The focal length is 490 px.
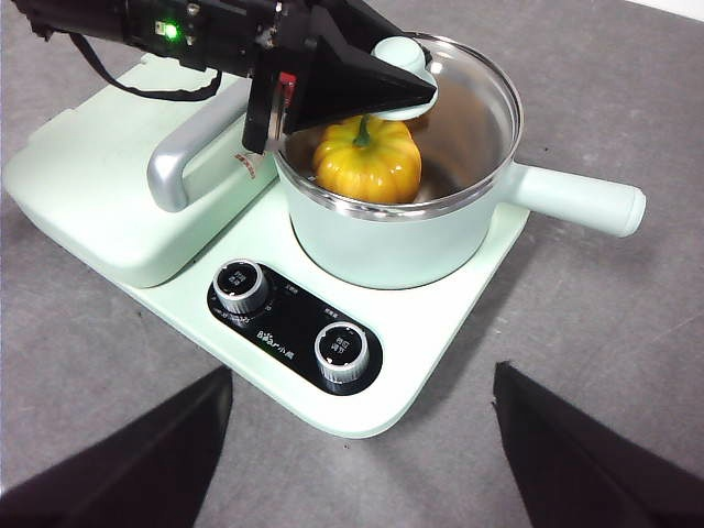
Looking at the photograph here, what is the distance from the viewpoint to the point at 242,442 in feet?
1.135

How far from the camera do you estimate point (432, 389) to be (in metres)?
0.363

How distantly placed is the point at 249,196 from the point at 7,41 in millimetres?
498

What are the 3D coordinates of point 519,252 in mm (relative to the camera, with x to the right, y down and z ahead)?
(137, -9, 426)

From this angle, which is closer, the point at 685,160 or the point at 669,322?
the point at 669,322

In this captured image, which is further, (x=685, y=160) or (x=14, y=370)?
(x=685, y=160)

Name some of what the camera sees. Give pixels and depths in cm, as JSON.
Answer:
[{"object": "pumpkin", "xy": [367, 160], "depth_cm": 34.5}]

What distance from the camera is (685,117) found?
0.510 meters

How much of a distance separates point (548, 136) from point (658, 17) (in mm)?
270

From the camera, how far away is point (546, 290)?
1.329 feet

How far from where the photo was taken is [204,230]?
0.357 meters

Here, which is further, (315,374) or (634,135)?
(634,135)

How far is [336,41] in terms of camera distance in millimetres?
258

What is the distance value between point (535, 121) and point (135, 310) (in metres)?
0.422

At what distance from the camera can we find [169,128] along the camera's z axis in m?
0.390

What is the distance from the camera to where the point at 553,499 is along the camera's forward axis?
3.59 inches

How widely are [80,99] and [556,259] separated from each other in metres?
0.529

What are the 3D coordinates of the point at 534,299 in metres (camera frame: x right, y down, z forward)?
(0.140, 0.030, 0.402)
